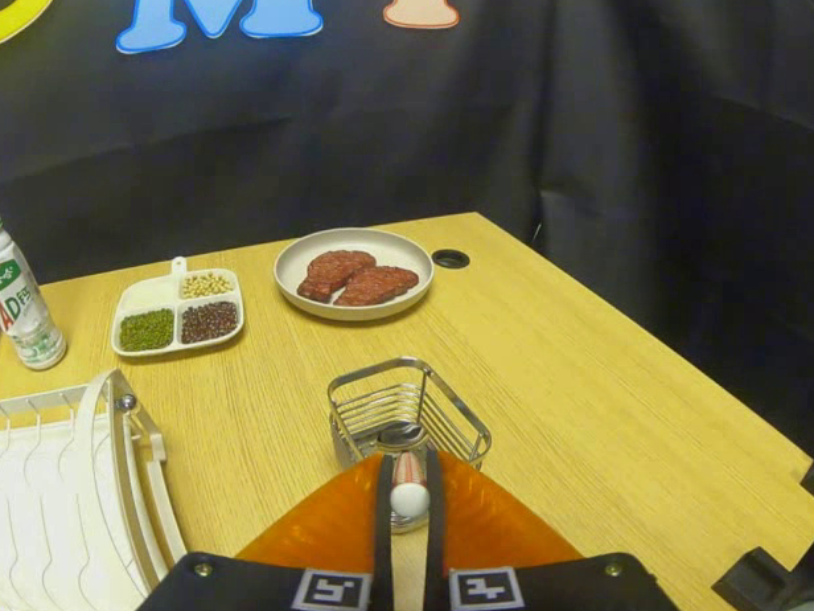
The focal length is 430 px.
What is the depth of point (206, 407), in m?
0.328
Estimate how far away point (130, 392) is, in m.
0.245
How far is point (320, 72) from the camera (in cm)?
66.4
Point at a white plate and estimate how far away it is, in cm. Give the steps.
Pixel: (397, 253)
Endpoints: (275, 274), (432, 274)
Apparent span = 432 - 275 = 157 px
True span ~ 19.1 cm
Depth = focal length * true span / apparent span = 430 * 19.1 / 157 = 52.3 cm
